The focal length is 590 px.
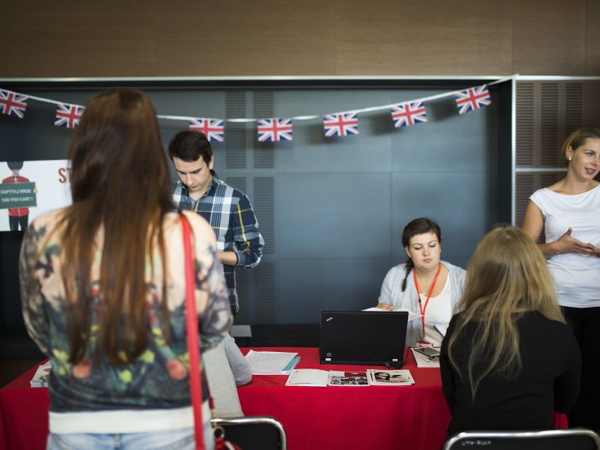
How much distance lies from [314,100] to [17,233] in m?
2.29

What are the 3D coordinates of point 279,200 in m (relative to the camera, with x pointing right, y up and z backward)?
(-0.15, 0.17, -4.17)

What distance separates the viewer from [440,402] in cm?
198

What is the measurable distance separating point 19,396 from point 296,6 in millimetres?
2912

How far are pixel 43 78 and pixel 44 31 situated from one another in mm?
314

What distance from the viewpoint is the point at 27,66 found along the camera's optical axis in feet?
12.7

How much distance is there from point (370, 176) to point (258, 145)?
82 centimetres

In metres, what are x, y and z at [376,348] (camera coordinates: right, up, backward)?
(0.29, -0.47, -2.21)

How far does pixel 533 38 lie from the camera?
12.7ft

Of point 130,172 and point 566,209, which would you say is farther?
point 566,209

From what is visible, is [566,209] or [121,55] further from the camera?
[121,55]

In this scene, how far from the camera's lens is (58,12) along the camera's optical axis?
152 inches

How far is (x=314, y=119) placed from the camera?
4.14 metres

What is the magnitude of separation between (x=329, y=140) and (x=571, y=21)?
180cm

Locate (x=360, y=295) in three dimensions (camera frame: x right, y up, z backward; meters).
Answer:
(0.43, -0.51, -4.21)

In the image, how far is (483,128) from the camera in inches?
164

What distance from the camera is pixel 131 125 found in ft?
3.51

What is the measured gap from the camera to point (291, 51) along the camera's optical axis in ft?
12.7

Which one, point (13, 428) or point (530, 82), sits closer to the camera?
point (13, 428)

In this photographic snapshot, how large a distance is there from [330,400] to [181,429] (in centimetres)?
98

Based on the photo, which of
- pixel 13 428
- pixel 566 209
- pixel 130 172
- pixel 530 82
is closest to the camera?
pixel 130 172

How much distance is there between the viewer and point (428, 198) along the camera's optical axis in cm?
416

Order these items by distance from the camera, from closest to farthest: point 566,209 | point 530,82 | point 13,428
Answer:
point 13,428 → point 566,209 → point 530,82
